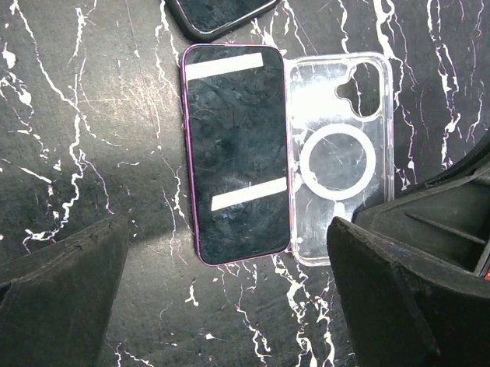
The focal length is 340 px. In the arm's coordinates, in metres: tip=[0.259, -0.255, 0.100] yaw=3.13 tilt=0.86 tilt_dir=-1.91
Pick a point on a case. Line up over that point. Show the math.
Case: pixel (341, 141)
Spot straight below the gripper: (185, 200)
Error right in the image ≈ 0.124 m
Error up in the image ≈ 0.042 m
Image right, in the arm's axes = (cos(yaw), sin(yaw)) = (cos(3.13), sin(3.13)) = (-1.000, 0.012)
Image up, in the arm's axes = (-sin(yaw), cos(yaw)) = (-0.012, -1.000)
Move = error right × image right + error up × image up = 0.124 × (-1.000, 0.012) + 0.042 × (-0.012, -1.000) = (-0.125, -0.041) m
Target = tip + move = (0.259, -0.255) + (-0.125, -0.041) = (0.134, -0.296) m
Distance to move = √((-0.125)² + (-0.041)²) = 0.132 m
Lined up to begin with (within 0.02 m)? 0.132 ≥ 0.02, so no
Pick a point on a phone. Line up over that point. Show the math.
Phone: pixel (232, 75)
Spot straight below the gripper: (185, 200)
Error right in the image ≈ 0.030 m
Error up in the image ≈ 0.084 m
Image right, in the arm's axes = (cos(yaw), sin(yaw)) = (cos(3.13), sin(3.13)) = (-1.000, 0.012)
Image up, in the arm's axes = (-sin(yaw), cos(yaw)) = (-0.012, -1.000)
Move = error right × image right + error up × image up = 0.030 × (-1.000, 0.012) + 0.084 × (-0.012, -1.000) = (-0.031, -0.084) m
Target = tip + move = (0.259, -0.255) + (-0.031, -0.084) = (0.228, -0.339) m
Distance to move = √((-0.031)² + (-0.084)²) = 0.090 m
Lined up to begin with (within 0.02 m)? 0.090 ≥ 0.02, so no
